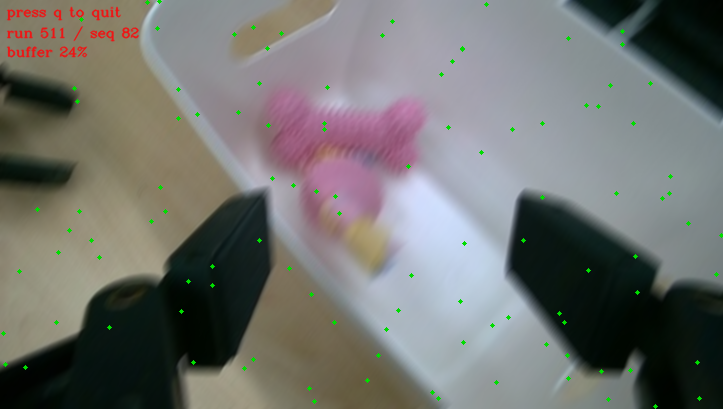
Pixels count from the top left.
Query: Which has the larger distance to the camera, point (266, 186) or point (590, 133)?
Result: Point (266, 186)
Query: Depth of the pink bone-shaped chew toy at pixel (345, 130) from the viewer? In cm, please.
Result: 26.8cm
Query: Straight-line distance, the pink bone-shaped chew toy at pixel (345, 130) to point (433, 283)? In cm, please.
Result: 12.9cm
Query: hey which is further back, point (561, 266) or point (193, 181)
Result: Point (193, 181)
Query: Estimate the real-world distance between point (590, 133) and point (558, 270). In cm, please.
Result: 17.2cm
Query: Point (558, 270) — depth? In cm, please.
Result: 8.2cm
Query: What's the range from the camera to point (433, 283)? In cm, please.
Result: 27.2cm
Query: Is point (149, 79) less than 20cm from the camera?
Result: No
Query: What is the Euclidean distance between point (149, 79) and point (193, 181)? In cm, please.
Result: 11.6cm
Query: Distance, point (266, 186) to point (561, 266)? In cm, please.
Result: 24.8cm
